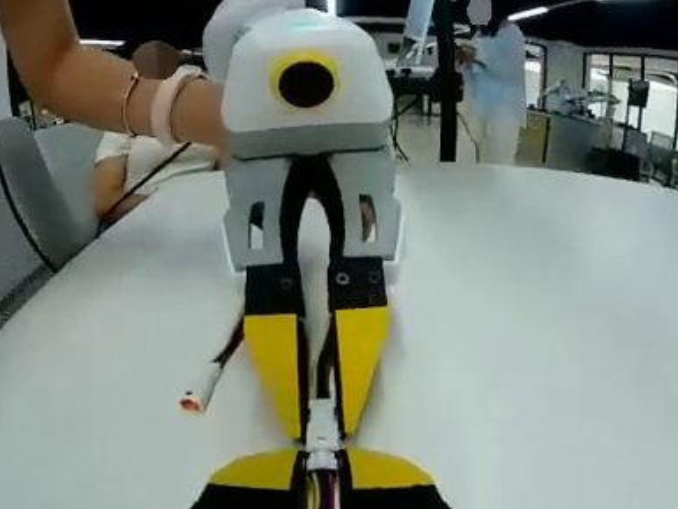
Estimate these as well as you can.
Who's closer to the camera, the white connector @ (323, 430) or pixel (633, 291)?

the white connector @ (323, 430)

